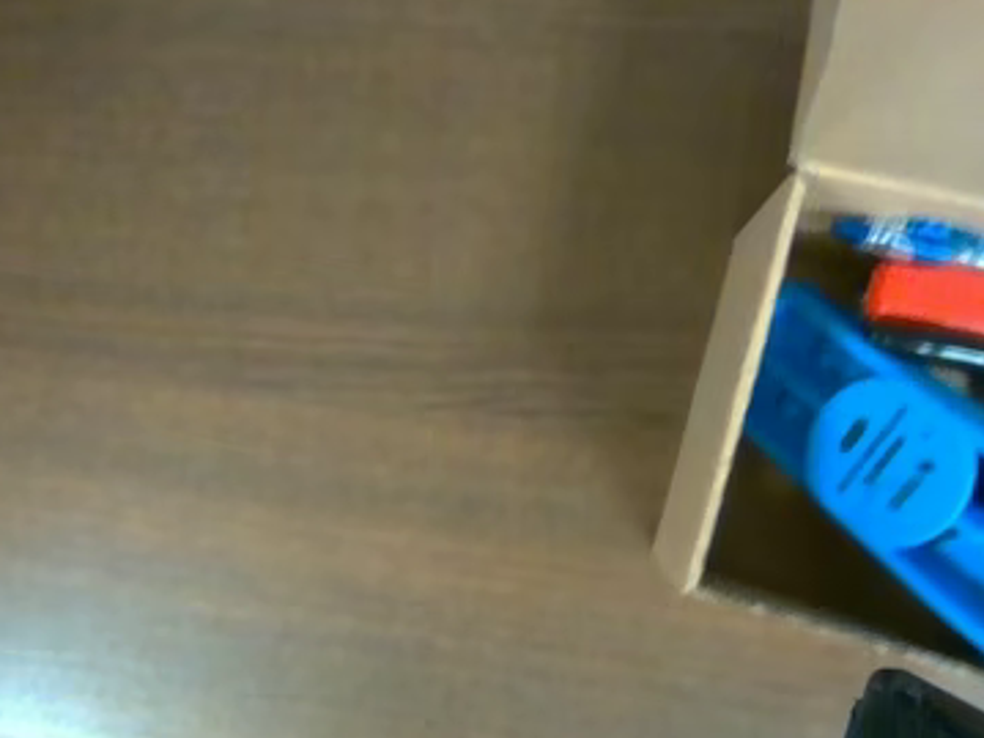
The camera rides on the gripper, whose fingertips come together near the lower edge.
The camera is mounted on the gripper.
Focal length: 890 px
### In gripper-forward terms, how far away is the blue pen @ (x=927, y=242) from the tips, in cm? Answer in JSON.
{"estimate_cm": 20.8}

### Left or right: where is the blue pen @ (x=927, y=242) relative to the jaws? Answer in JSON.
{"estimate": "right"}

